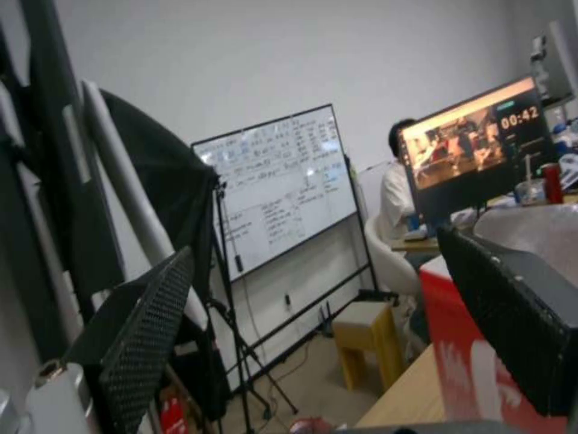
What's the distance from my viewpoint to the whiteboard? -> 2.63 m
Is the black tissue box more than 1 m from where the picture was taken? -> This image doesn't seem to have a black tissue box in it.
